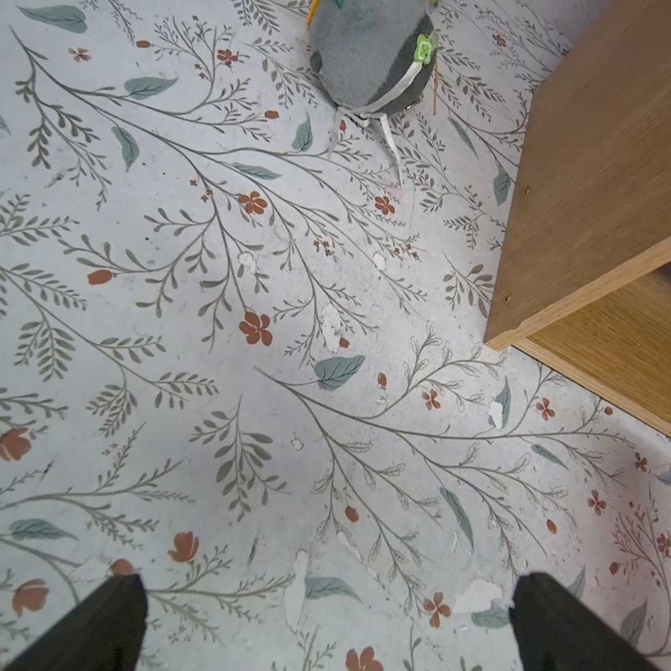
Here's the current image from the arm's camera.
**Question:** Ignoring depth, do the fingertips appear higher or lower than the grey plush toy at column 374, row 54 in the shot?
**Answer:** Lower.

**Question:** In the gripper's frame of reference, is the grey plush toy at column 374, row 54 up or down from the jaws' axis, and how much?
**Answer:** 130 millimeters up.

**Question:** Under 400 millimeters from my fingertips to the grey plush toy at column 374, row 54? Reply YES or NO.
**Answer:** YES.

